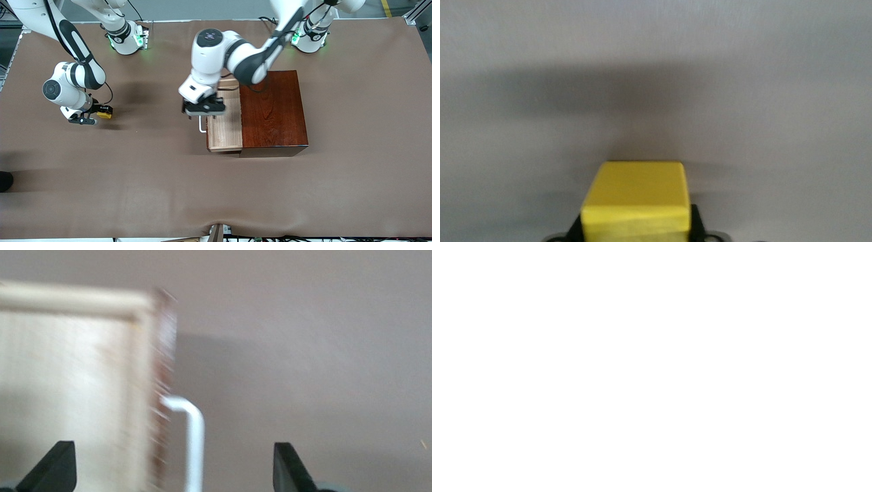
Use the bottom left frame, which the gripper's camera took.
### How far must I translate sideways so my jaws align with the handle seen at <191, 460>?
right: 0.005 metres

